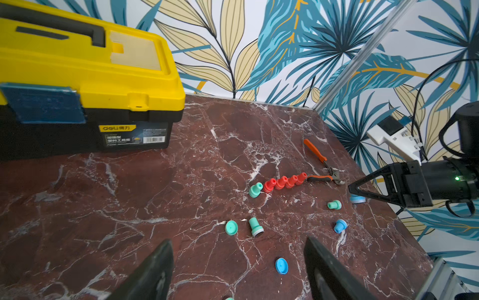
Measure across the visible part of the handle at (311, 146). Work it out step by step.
Physical span ≈ 10.6 cm
Edge pixels: (304, 139), (324, 160)
Span in the image = √((324 - 304)² + (160 - 139)²) = 29 px
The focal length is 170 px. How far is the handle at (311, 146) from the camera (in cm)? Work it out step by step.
Depth = focal length · physical span / span in the image = 170 · 10.6 / 29 = 62.1 cm
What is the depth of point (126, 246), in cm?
27.3
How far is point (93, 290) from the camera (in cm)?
23.2
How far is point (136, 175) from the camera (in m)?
0.344
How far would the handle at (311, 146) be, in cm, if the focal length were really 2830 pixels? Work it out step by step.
Depth = focal length · physical span / span in the image = 2830 · 10.6 / 29 = 1034.4 cm
